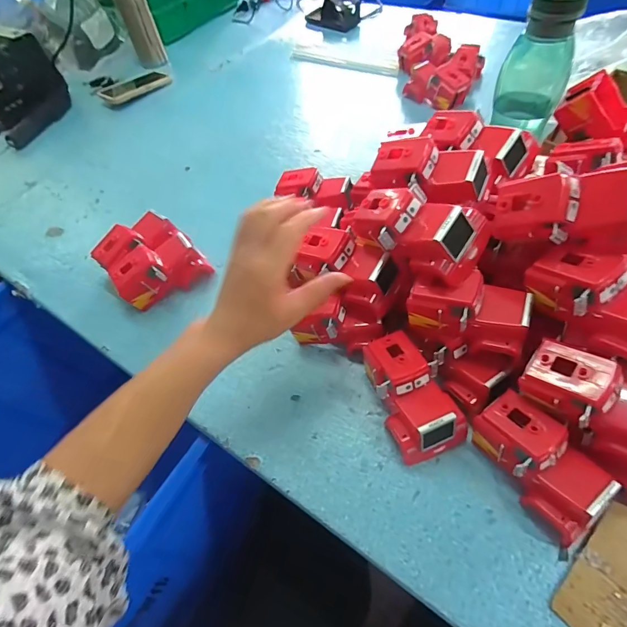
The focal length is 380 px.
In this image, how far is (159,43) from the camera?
1043mm

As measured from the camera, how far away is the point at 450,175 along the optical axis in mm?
385

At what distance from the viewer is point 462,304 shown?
35.4 cm

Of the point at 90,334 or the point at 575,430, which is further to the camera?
the point at 90,334

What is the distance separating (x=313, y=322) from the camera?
1.430 ft

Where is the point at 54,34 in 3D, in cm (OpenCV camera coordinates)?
(-78.4, -84.9, 116.4)

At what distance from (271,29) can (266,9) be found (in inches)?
6.60

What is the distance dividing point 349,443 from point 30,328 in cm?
61.7

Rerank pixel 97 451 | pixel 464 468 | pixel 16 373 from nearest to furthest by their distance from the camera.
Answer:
pixel 97 451
pixel 464 468
pixel 16 373

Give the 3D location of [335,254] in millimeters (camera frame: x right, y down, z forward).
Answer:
(25, -65, 415)

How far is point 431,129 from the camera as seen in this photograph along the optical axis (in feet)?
1.494

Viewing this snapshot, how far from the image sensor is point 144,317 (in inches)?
21.40

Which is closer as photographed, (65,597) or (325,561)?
(65,597)

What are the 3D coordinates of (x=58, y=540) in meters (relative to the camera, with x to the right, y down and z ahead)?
(-0.176, 0.158, 0.267)

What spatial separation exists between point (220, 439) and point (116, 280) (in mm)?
258

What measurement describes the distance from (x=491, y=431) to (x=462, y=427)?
31 mm

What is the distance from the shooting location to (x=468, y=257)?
35.7 centimetres

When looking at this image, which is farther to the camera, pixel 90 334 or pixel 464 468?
pixel 90 334

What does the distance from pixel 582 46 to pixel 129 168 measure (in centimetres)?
90.2

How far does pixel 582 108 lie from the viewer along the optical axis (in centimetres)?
47.7

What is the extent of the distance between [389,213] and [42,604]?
15.31 inches

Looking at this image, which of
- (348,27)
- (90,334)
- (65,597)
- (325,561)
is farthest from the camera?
(348,27)

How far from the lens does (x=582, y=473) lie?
0.322 metres
